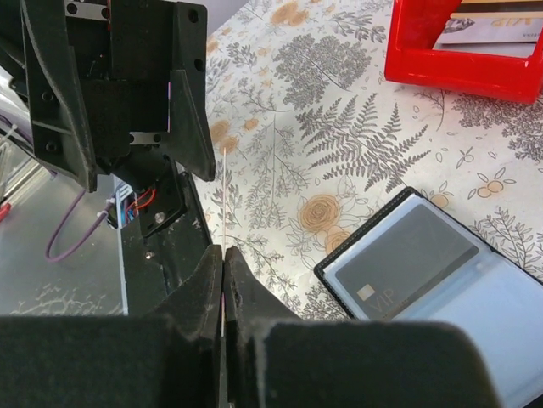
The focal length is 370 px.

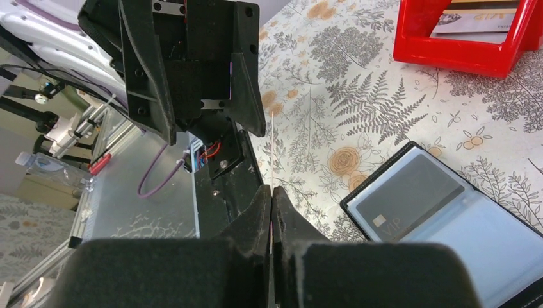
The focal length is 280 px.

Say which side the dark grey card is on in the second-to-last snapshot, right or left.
right
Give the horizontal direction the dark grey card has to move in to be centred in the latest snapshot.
left
